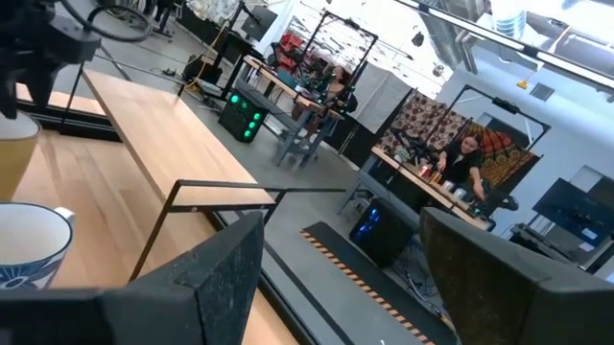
In the wrist view, how should the gripper be shifted to sit in line with the blue-patterned mug? Give it in millimeters. Digits only. Count left and down as positive. -> (+279, +103)
How much reach is still needed along the approach axis to get level with the blue-patterned mug? Give it in millimeters. Digits only. -> 171
